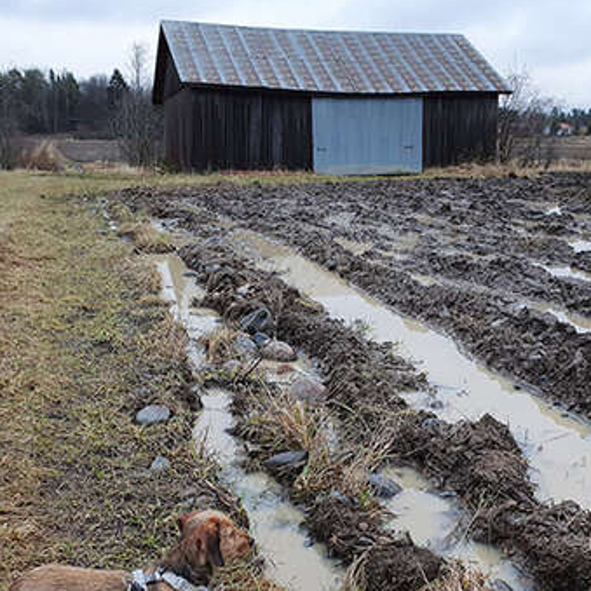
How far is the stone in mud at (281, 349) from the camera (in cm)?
580.9
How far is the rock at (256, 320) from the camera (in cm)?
637.9
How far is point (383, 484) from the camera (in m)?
3.70
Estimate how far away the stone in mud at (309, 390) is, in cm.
485.2
